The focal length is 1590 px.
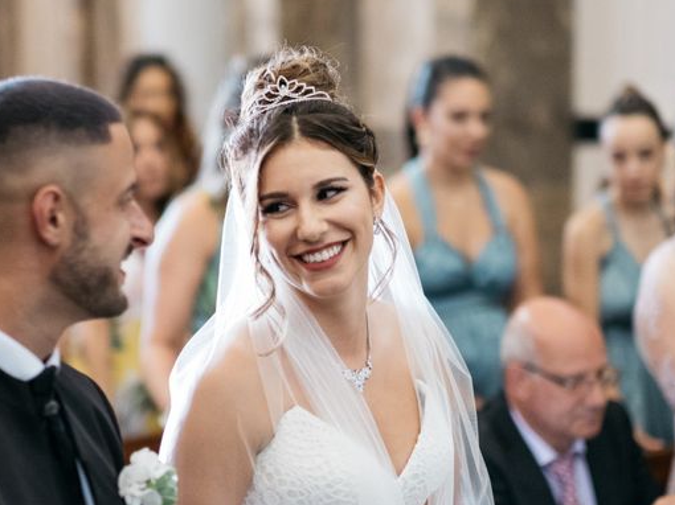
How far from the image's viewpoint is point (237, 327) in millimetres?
3342

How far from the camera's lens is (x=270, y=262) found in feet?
11.1

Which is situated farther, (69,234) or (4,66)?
(4,66)

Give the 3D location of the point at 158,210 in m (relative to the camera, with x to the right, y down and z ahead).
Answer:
(-0.78, -0.18, 6.90)

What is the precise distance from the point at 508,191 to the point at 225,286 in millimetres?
2580

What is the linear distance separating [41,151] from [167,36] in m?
7.46

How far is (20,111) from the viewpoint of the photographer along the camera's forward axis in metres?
2.48

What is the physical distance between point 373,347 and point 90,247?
1.16 metres

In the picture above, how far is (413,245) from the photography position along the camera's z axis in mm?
5697

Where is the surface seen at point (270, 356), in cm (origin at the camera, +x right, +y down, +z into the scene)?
(-14, 22, 330)

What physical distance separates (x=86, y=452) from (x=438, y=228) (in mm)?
3259

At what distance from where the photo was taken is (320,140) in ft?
10.8

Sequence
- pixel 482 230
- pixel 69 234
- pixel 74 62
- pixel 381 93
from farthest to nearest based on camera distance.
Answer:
pixel 74 62, pixel 381 93, pixel 482 230, pixel 69 234

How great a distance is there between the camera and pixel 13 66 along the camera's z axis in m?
14.1

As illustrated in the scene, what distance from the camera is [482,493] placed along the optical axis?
3.64 m

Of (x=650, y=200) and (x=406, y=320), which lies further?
(x=650, y=200)

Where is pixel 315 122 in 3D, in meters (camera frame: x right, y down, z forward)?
(-0.05, -0.27, 3.28)

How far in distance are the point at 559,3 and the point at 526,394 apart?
389 cm

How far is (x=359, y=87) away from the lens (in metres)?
8.75

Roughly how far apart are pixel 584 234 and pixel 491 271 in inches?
17.2

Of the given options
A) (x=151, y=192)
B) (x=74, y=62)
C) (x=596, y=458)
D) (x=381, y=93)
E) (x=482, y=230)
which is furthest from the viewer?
(x=74, y=62)

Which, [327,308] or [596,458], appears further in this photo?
[596,458]

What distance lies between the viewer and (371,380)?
137 inches
